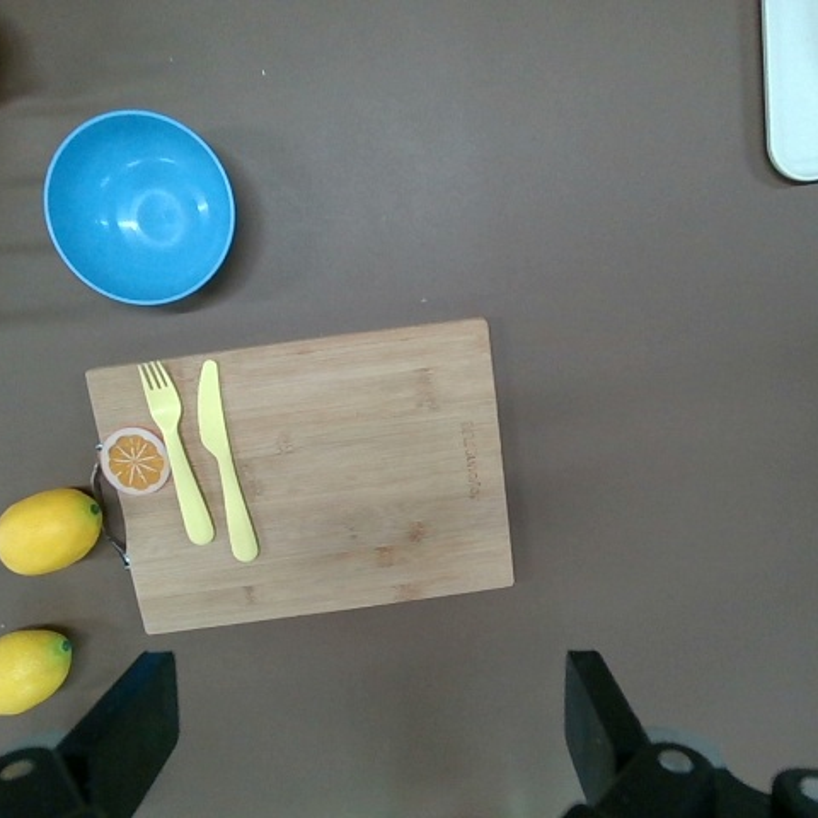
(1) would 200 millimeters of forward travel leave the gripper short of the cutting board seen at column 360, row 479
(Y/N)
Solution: Y
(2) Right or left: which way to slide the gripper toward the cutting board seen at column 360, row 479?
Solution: left
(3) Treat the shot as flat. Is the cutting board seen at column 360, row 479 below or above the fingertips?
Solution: above
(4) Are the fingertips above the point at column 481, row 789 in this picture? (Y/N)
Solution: Y
